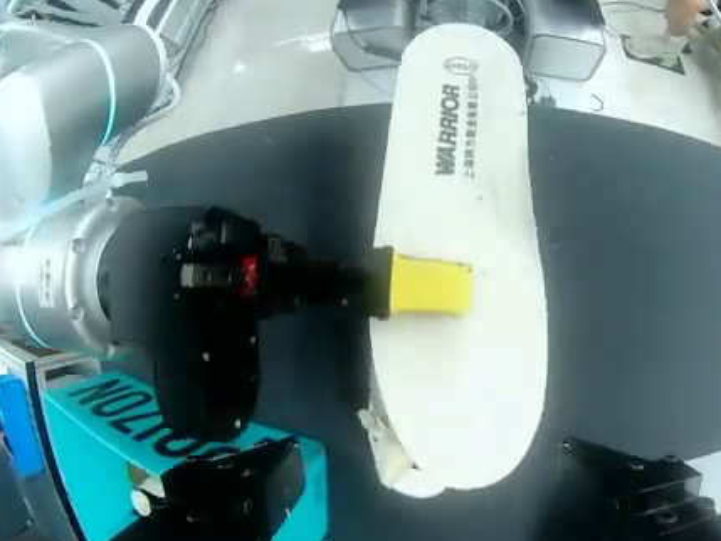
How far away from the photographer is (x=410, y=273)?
0.141 metres

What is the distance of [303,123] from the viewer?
385 millimetres

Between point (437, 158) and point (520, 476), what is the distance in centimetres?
32.4

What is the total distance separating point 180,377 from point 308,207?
265mm

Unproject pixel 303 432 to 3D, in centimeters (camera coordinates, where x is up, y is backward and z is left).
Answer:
(-17.7, -36.5, 6.9)

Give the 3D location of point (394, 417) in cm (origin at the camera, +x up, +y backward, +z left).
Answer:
(-7.0, -15.8, -1.5)

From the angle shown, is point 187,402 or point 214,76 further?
point 214,76

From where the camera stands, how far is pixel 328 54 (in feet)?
3.903

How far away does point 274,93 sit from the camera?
4.060 ft

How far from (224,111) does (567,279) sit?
1.443 meters

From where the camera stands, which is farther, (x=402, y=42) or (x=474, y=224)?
(x=402, y=42)

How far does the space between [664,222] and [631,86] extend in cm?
108.9

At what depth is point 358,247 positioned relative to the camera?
1.165 ft

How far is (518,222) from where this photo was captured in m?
0.150

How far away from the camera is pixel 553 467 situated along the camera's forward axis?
0.937 ft

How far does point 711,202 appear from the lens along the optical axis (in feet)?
0.809

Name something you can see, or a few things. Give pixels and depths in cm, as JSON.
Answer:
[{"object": "insole", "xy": [457, 175], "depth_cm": 15.7}]

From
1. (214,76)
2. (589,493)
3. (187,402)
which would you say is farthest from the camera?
(214,76)
